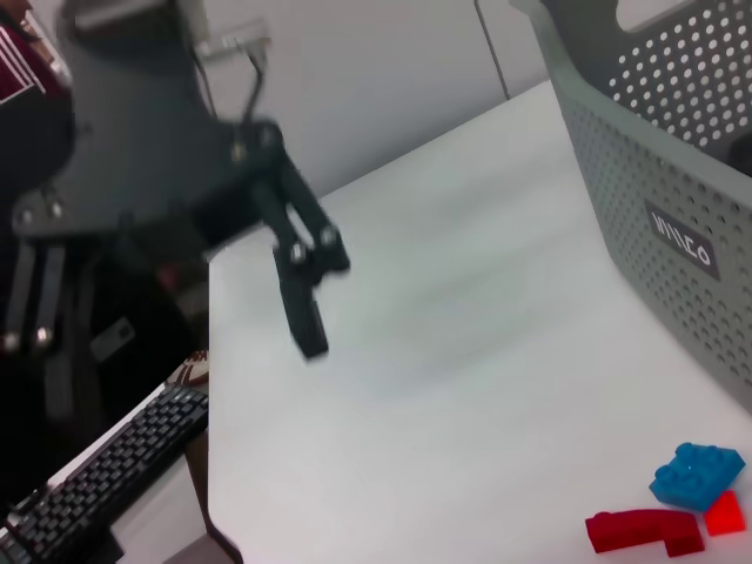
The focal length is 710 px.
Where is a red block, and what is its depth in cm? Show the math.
Pixel: (640, 531)
Endpoints: (588, 532), (700, 532)
Apparent size = 700 - 588 = 112 px
True size: about 4.7 cm
Distance = focal length * true size / apparent size = 710 * 4.7 / 112 = 29.8 cm
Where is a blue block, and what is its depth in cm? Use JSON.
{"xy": [697, 472], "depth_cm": 32.3}
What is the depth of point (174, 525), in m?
0.769
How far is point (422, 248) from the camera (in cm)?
60.0
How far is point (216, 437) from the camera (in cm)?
52.2
